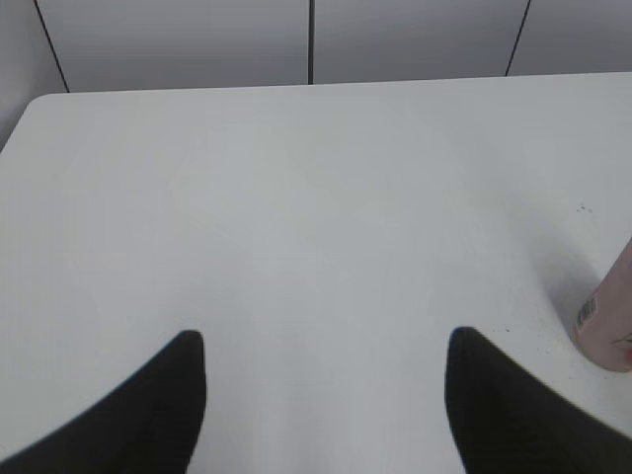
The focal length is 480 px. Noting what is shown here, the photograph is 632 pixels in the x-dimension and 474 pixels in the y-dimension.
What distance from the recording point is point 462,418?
103 mm

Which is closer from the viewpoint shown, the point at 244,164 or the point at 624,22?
the point at 244,164

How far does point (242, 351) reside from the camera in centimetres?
39.6

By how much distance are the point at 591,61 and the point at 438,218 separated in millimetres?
507

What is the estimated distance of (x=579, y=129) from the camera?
0.636 metres

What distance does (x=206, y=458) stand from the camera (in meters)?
0.336

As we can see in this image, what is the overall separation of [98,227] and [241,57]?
374 mm

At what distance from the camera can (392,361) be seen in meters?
0.392

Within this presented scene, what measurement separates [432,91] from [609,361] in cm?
43.7

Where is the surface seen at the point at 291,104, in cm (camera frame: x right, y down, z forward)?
(-3.3, -16.1, 67.1)

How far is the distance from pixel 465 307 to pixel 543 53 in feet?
1.804

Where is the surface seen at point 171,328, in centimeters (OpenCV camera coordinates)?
(-12.2, 9.1, 41.1)

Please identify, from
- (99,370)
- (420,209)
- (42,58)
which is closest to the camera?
(99,370)

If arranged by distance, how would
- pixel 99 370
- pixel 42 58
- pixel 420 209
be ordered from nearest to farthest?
pixel 99 370 → pixel 420 209 → pixel 42 58

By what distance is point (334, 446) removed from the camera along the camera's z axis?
1.126 ft

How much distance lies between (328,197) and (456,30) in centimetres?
39.7

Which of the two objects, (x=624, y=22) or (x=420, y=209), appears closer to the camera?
(x=420, y=209)

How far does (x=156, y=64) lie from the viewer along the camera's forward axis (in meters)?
0.741

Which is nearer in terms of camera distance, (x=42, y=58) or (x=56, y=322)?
(x=56, y=322)

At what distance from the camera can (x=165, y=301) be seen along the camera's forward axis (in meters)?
0.430

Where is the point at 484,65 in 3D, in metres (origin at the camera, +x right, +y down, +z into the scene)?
(0.274, -0.252, 0.795)

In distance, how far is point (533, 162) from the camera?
0.585 metres

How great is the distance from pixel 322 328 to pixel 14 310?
0.265 m
